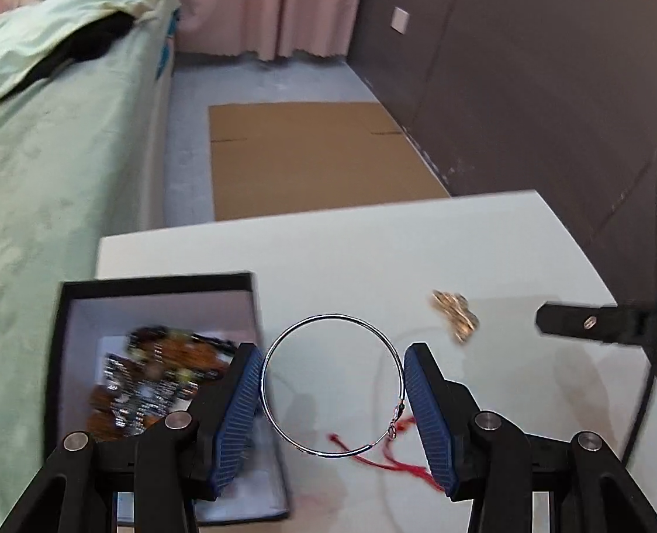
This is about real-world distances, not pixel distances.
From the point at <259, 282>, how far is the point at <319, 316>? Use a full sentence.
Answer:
The point at <319, 316> lies at a distance from the point at <259, 282> of about 5 centimetres.
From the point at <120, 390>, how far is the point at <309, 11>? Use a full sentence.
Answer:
The point at <309, 11> lies at a distance from the point at <120, 390> of about 158 centimetres.
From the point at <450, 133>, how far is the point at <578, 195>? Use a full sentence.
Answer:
The point at <578, 195> lies at a distance from the point at <450, 133> of about 48 centimetres.
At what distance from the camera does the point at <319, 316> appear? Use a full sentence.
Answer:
The camera's distance to the point at <319, 316> comes out to 23 centimetres.
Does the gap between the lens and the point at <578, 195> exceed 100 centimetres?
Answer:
nope
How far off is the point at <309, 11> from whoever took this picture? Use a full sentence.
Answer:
The depth at the point at <309, 11> is 124 centimetres.
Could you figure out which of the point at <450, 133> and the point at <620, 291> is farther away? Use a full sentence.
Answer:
Of the point at <450, 133> and the point at <620, 291>, the one farther from the camera is the point at <450, 133>.
